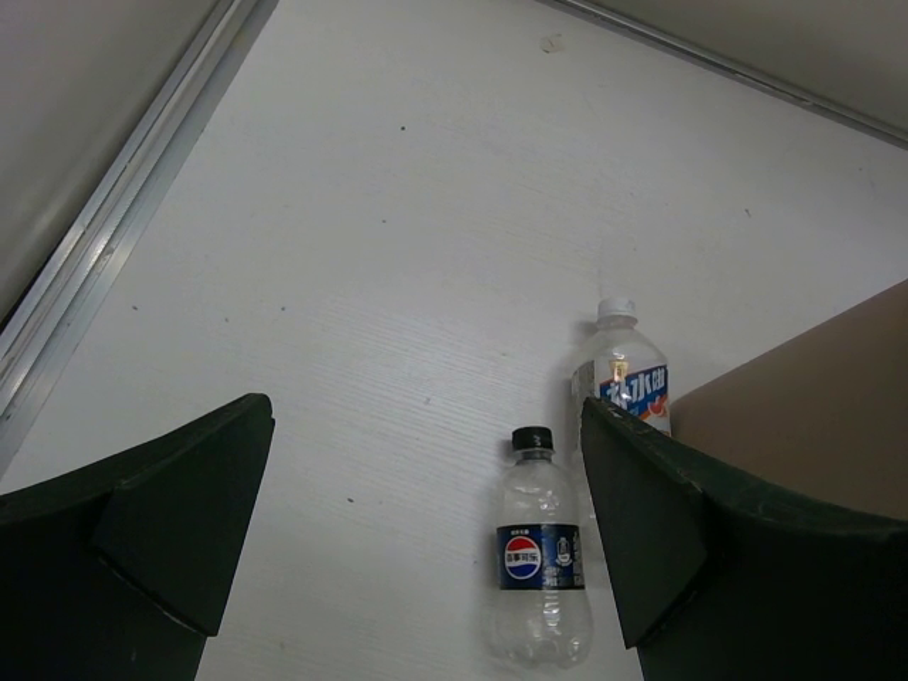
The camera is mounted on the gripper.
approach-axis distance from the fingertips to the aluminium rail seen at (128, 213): 29.2 centimeters
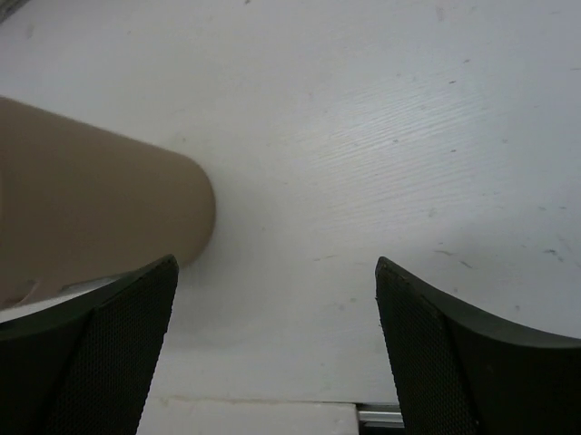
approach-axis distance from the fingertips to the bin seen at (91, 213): 11.5 centimeters
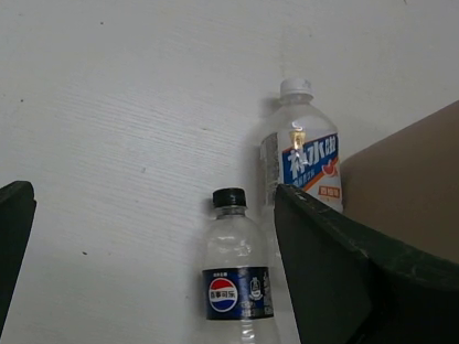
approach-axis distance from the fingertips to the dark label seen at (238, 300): 4.2 centimeters
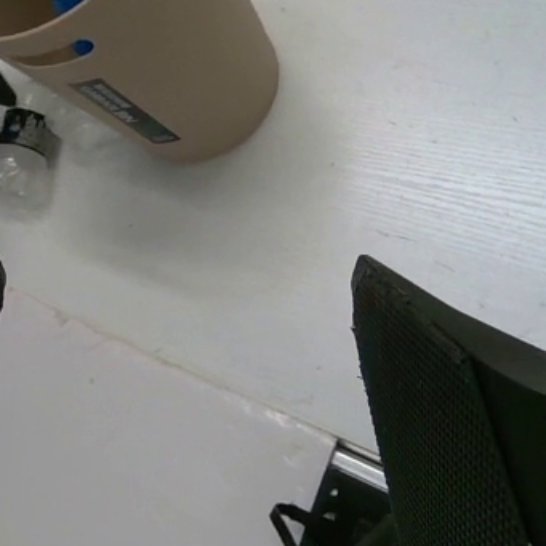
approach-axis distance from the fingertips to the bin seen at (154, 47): 25.8 centimeters
